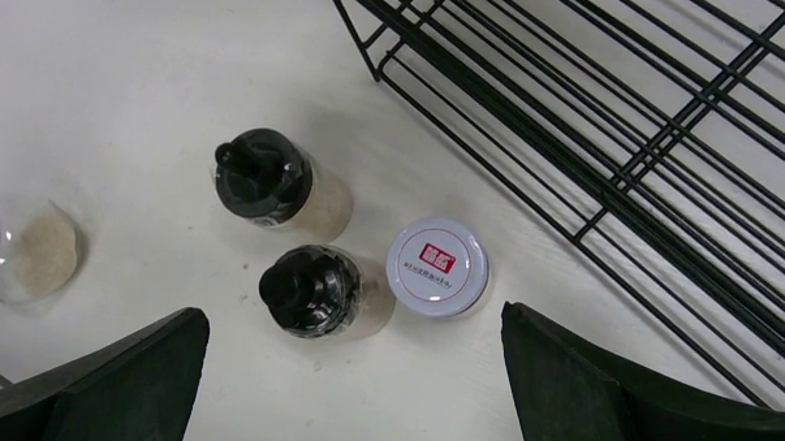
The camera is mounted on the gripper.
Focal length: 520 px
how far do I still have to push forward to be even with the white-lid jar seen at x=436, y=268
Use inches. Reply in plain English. Along the gripper's pointing direction, the white-lid jar seen at x=436, y=268 lies ahead of the fingertips by 4.3in.
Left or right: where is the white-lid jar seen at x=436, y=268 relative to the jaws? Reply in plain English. From the hand's current position, the white-lid jar seen at x=436, y=268 is to the right.
